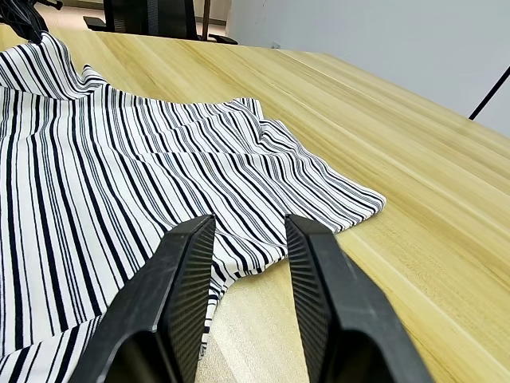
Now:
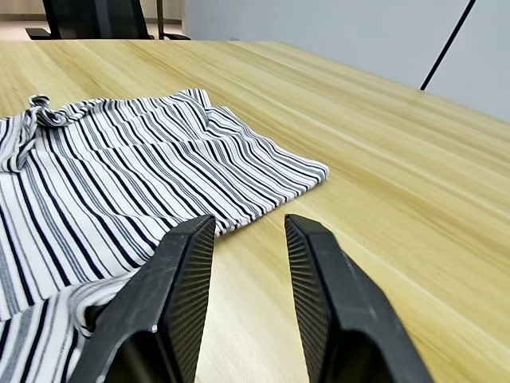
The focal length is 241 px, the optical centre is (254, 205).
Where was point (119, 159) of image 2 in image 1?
[178, 165]
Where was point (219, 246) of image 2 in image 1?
[275, 273]
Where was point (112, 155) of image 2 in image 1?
[172, 161]
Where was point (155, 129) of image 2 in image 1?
[211, 137]
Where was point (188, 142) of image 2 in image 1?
[244, 155]
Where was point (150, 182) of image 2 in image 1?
[207, 193]
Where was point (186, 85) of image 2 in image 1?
[238, 93]
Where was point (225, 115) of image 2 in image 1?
[280, 129]
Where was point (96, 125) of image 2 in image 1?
[155, 126]
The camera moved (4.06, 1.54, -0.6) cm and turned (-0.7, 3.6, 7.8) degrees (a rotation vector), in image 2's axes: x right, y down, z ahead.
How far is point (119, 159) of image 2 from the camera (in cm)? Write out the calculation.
Match in image 1: (178, 165)
Lens distortion: small
Corrected for the turn = (178, 165) rotated by (0.7, -3.6, -7.8) degrees = (156, 173)
Parallax in x = 156 - 119 = 37 px
Pixels from centre = 156 - 254 = -98 px
Depth = (focal length * move right - pixels from centre * move ahead) / parallax = (241 * 4.06 - (-98) * (-0.6)) / 37 = (978.46 - 58.8) / 37 = 919.66 / 37 = 24.9 cm
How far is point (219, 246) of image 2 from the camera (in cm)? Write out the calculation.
Match in image 1: (275, 273)
Lens distortion: small
Corrected for the turn = (275, 273) rotated by (0.7, -3.6, -7.8) degrees = (269, 267)
Parallax in x = 269 - 219 = 50 px
Pixels from centre = 269 - 254 = 15 px
Depth = (focal length * move right - pixels from centre * move ahead) / parallax = (241 * 4.06 - 15 * (-0.6)) / 50 = (978.46 - (-9)) / 50 = 987.46 / 50 = 19.7 cm
